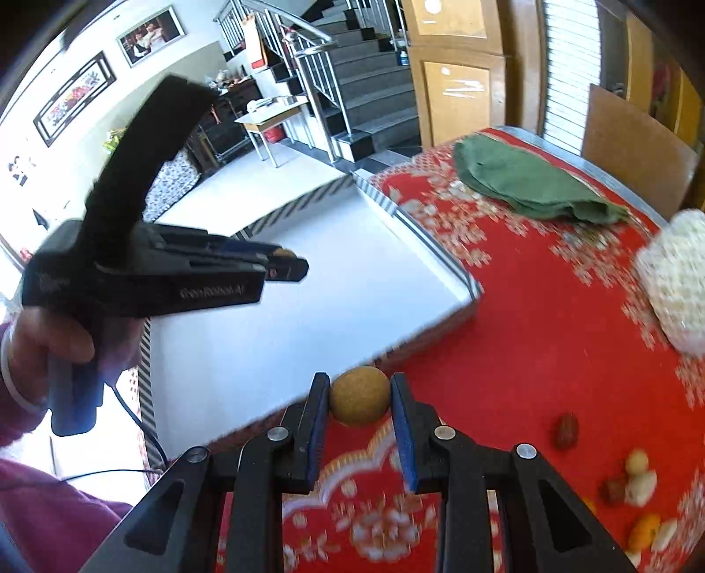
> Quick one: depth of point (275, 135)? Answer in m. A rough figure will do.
around 2.4m
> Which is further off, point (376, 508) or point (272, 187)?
point (272, 187)
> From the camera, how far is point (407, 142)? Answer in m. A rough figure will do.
around 1.9m
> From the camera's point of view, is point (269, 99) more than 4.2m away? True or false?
false
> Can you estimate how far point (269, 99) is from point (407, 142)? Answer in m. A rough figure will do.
around 1.4m
